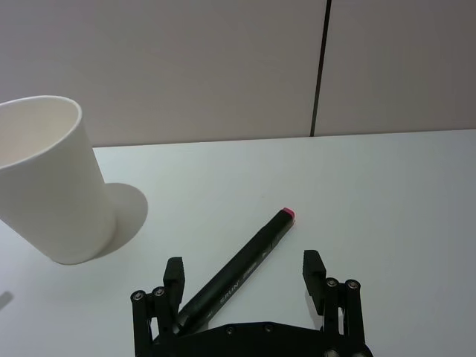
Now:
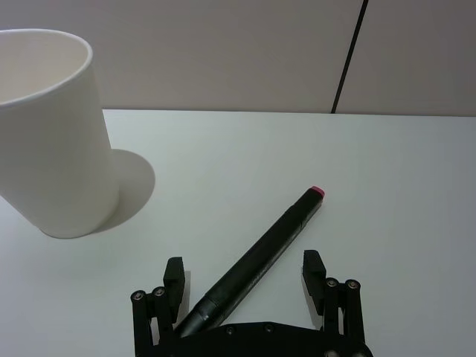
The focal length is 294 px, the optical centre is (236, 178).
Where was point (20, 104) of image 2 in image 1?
[25, 163]
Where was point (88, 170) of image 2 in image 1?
[84, 206]
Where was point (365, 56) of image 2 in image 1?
[332, 85]
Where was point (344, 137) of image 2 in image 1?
[320, 158]
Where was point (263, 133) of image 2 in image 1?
[245, 159]
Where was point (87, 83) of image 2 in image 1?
[78, 139]
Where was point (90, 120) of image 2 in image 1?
[83, 167]
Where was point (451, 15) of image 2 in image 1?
[403, 46]
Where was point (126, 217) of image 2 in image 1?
[121, 242]
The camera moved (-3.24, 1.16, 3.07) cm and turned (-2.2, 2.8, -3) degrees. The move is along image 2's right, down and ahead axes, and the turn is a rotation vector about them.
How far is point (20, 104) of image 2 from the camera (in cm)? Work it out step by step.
Same point in image 1: (25, 163)
Lens distortion: small
Without the rotation = (25, 163) rotated by (2.2, -2.8, 3) degrees = (3, 139)
Disparity in y = 139 - 104 = 35 px
Pixels from centre = 139 - 178 = -39 px
Depth = (focal length * move down - pixels from centre * move ahead) / disparity = (294 * 1.16 - (-39) * 3.07) / 35 = (341.04 - (-119.73)) / 35 = 460.77 / 35 = 13.2 cm
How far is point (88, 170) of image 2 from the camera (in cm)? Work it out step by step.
Same point in image 1: (84, 206)
Lens distortion: small
Without the rotation = (84, 206) rotated by (2.2, -2.8, 3) degrees = (65, 187)
Disparity in x = 65 - 88 = -23 px
Pixels from centre = 65 - 236 = -171 px
Depth = (focal length * move right - pixels from centre * move ahead) / disparity = (294 * (-3.24) - (-171) * 3.07) / (-23) = (-952.56 - (-524.97)) / (-23) = -427.59 / (-23) = 18.6 cm
